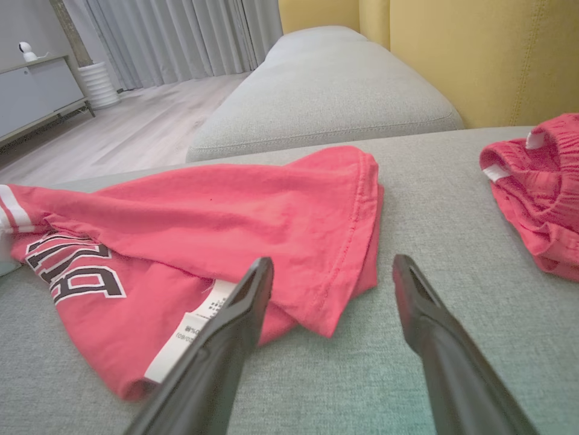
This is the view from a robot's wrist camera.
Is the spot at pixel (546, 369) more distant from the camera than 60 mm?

Yes

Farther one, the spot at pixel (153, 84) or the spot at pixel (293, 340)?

The spot at pixel (153, 84) sits farther back.

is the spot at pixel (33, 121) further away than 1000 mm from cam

Yes

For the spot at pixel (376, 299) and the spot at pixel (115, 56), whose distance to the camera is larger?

I'd go with the spot at pixel (115, 56).

